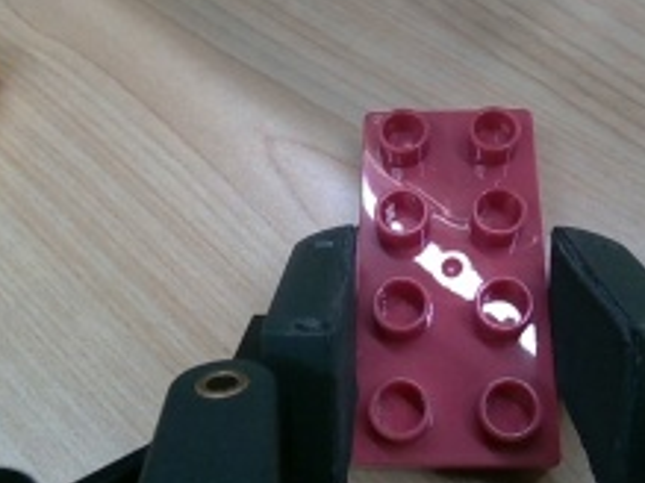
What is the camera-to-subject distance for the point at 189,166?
136 mm

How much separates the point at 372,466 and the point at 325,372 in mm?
26

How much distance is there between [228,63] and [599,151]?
8.2 cm

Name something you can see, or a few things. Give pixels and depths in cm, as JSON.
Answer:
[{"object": "dark red eight-stud brick", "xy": [455, 290], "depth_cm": 9.2}]

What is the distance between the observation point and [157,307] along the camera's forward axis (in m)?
0.12

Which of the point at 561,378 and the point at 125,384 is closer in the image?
the point at 561,378

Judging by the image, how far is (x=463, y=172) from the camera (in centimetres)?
10.0

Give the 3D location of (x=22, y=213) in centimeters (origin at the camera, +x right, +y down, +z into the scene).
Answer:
(-6.1, -0.6, 13.9)

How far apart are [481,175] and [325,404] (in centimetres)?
4.6

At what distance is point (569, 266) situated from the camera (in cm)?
8.2

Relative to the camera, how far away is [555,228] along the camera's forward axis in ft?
0.30

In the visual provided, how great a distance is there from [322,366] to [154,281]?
63 mm

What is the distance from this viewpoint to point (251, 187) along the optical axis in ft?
0.43

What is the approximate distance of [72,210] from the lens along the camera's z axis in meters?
0.14

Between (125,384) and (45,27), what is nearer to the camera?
(125,384)

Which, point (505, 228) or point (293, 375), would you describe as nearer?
point (293, 375)

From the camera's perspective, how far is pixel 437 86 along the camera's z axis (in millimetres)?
133

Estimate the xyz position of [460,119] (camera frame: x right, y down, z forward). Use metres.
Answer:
(0.023, -0.021, 0.106)
